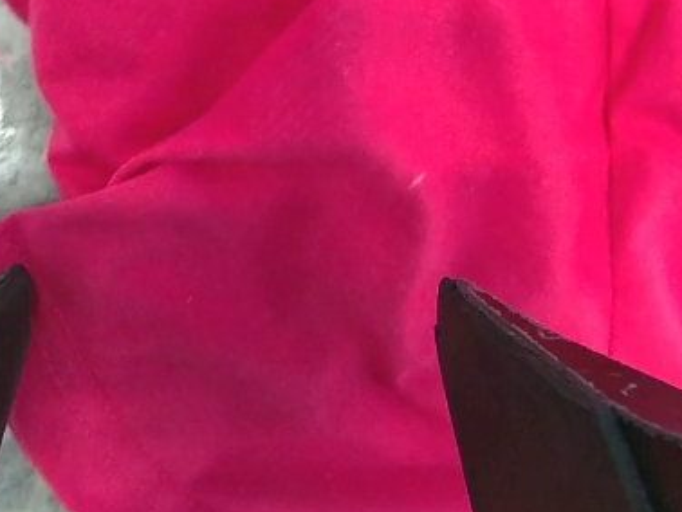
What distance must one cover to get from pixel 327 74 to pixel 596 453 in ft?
0.266

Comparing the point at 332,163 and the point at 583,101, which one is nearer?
the point at 332,163

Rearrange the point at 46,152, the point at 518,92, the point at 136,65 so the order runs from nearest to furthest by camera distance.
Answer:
the point at 136,65
the point at 46,152
the point at 518,92

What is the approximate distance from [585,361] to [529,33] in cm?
9.0

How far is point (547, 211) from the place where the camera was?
0.176 meters

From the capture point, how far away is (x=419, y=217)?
15.0 centimetres

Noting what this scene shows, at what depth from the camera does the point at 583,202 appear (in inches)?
7.10

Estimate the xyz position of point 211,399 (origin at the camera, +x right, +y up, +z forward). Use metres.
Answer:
(-0.029, -0.032, 0.158)

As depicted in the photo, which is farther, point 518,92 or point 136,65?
point 518,92

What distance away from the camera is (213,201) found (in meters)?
0.139

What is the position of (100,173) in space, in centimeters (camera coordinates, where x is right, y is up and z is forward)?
(-4.9, 1.7, 13.7)

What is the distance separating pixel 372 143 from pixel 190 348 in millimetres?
59

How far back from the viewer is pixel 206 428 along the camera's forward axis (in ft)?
0.526

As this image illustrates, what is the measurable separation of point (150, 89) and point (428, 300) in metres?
0.077

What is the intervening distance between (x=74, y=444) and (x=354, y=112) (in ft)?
0.306

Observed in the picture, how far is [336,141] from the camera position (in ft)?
0.449

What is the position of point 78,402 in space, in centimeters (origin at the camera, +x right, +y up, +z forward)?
(-5.7, -3.2, 15.1)

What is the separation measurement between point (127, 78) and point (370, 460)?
0.348 feet

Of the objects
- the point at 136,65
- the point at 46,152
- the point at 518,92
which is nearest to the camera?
the point at 136,65

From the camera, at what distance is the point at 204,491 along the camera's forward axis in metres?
0.165

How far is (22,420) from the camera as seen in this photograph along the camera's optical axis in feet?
0.485

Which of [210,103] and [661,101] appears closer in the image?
[210,103]

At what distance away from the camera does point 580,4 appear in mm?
169
